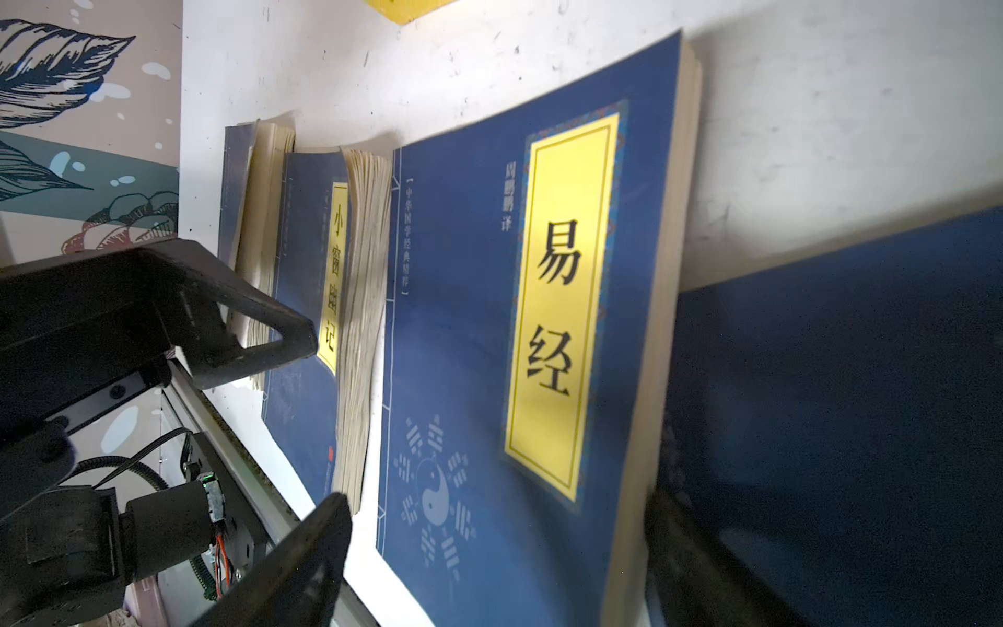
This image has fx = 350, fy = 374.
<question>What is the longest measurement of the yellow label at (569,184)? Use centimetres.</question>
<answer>Approximately 9.2cm.</answer>
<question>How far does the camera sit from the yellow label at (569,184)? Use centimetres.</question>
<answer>Approximately 9.7cm.</answer>
